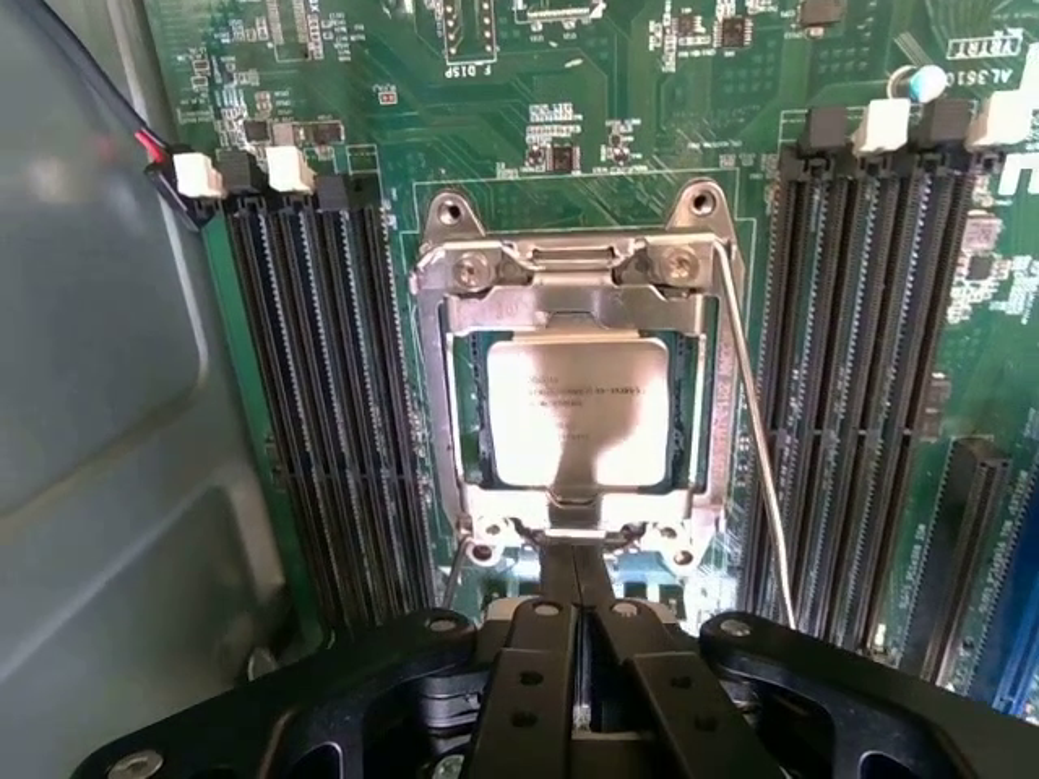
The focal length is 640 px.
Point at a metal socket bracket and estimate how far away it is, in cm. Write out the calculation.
Position in the image: (478, 279)
Edge pixels: (425, 388), (735, 374)
Apparent span = sqrt((735 - 425)^2 + (388 - 374)^2) = 310 px
True span ≈ 7.7 cm
Depth = focal length * true span / apparent span = 640 * 7.7 / 310 = 15.9 cm
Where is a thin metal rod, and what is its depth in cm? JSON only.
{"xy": [719, 247], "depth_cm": 14.1}
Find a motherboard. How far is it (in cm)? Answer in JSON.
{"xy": [478, 145], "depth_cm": 14.2}
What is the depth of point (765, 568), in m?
0.17
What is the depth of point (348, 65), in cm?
13.8
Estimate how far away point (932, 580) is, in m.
0.17
